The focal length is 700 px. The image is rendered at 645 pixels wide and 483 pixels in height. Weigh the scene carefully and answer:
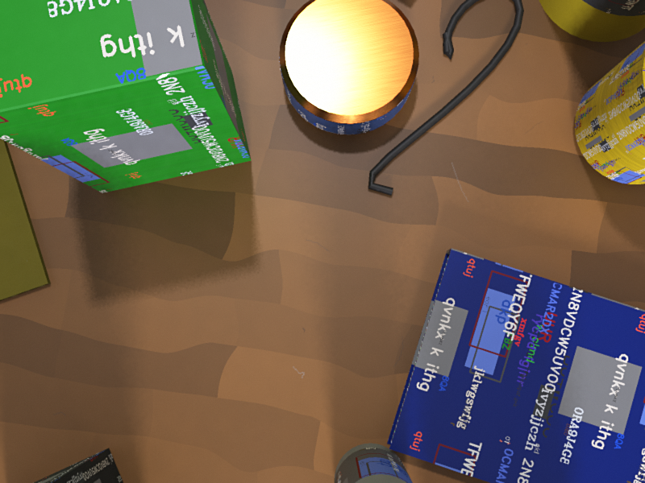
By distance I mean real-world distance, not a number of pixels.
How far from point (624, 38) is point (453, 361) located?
0.785 feet

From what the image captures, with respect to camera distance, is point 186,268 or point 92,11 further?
point 186,268

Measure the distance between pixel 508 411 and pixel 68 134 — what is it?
0.943 feet

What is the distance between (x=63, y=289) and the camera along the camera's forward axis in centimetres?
44.2

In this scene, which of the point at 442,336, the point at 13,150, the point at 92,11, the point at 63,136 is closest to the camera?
the point at 92,11

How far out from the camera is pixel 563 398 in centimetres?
41.5

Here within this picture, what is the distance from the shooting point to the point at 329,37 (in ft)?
1.382

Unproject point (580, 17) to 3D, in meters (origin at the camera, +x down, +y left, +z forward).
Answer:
(-0.139, -0.160, 0.434)

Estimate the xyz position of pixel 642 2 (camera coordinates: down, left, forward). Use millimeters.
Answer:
(-136, -183, 398)

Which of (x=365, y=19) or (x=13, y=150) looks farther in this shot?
(x=13, y=150)

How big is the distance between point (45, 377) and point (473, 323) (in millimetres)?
266

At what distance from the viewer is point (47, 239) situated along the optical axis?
1.461 ft

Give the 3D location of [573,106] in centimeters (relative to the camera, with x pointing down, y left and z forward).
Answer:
(-8.7, -16.2, 45.2)

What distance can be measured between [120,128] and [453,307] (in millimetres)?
217

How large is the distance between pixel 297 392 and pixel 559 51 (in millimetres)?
277

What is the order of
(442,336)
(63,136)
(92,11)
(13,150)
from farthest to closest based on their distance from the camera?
(13,150) > (442,336) > (63,136) > (92,11)

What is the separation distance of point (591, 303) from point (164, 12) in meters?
0.295

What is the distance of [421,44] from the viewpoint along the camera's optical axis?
45.7cm

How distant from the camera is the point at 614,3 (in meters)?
0.404

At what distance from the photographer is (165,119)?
33.2 cm

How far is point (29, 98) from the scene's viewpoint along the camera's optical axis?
278 mm

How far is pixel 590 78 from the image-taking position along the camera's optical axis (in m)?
0.454
